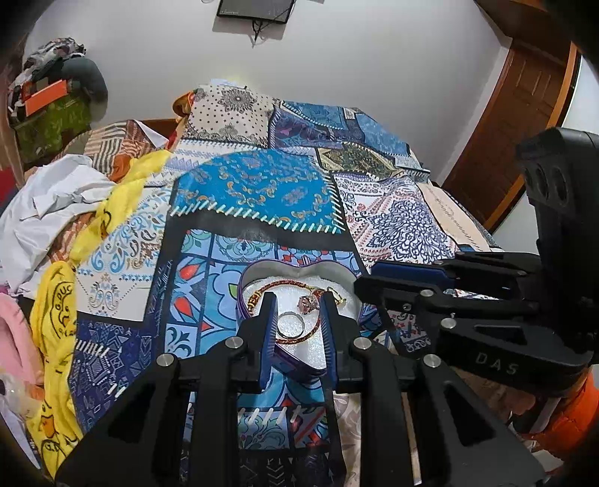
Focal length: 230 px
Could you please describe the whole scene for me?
A black gripper is held over a patterned patchwork bedspread, with a heart-shaped container holding jewellery between its jaws. Yellow, white and pink fabrics lie on the left, and more items are piled up behind them. A pale wall and a brown door are in the background.

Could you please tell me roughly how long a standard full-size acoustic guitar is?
About one metre.

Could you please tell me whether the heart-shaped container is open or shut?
The heart-shaped container is open.

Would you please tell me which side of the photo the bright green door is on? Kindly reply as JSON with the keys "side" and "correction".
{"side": "right", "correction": "The door is brown, not bright green."}

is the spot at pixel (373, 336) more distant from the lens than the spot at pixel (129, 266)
No.

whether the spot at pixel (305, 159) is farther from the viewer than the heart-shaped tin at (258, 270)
Yes.

